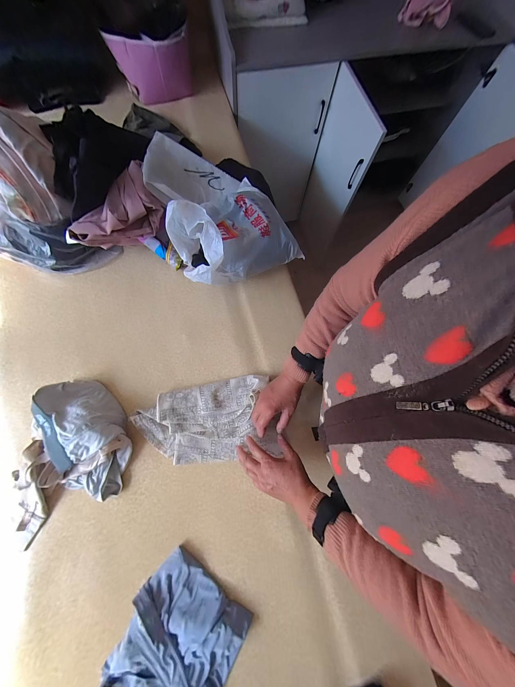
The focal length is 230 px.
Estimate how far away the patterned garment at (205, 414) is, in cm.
55.7
